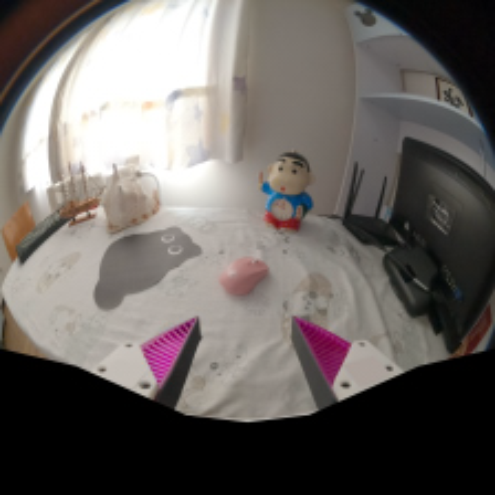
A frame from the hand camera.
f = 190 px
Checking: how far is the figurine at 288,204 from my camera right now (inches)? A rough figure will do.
20 inches
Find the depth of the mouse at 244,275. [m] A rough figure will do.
0.36 meters
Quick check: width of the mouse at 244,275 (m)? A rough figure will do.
0.06 meters
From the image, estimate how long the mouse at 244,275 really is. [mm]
91 millimeters
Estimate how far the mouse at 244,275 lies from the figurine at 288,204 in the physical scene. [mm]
256 millimeters
